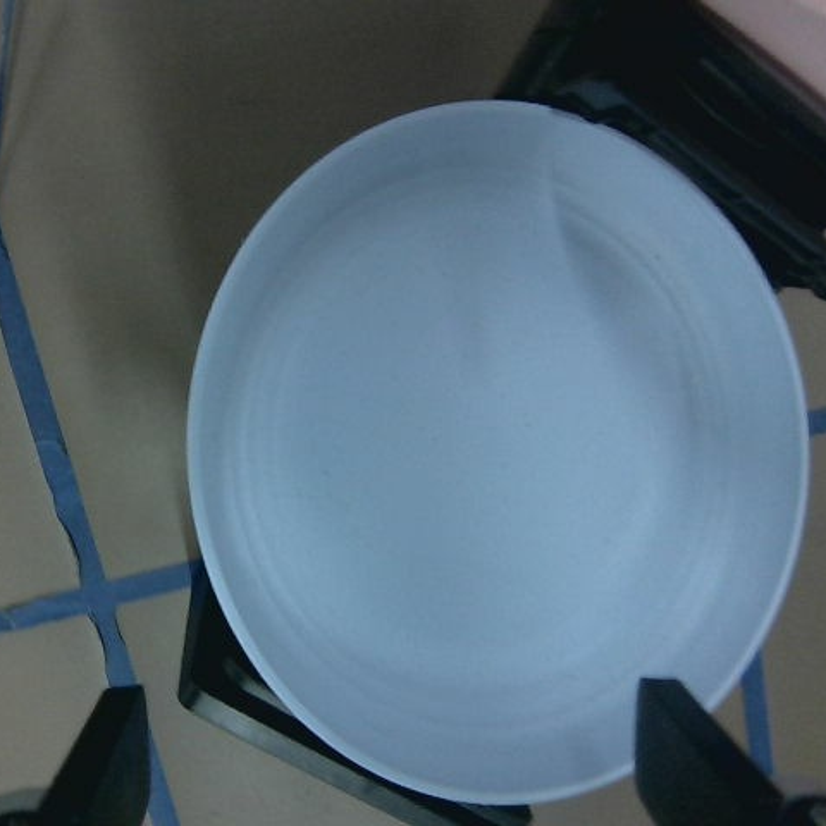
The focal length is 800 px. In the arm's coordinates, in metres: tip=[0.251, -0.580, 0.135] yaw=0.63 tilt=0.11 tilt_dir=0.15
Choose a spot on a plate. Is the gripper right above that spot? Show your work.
Plate: at (499, 422)
Where the gripper would land: (336, 553)
Gap right in the picture ≈ 0.056 m
Gap up in the picture ≈ 0.037 m
Picture right, in the arm's axes = (cos(yaw), sin(yaw)) = (cos(0.63), sin(0.63)) = (0.808, 0.589)
Picture up, in the arm's axes = (-sin(yaw), cos(yaw)) = (-0.589, 0.808)
Move = gap right × picture right + gap up × picture up = 0.056 × (0.808, 0.589) + 0.037 × (-0.589, 0.808) = (0.023, 0.063) m
Target = tip + move = (0.251, -0.580) + (0.023, 0.063) = (0.274, -0.517) m
Length of the move = √(0.023² + 0.063²) = 0.067 m
Lined up (within 0.02 m)? 0.067 ≥ 0.02, so no
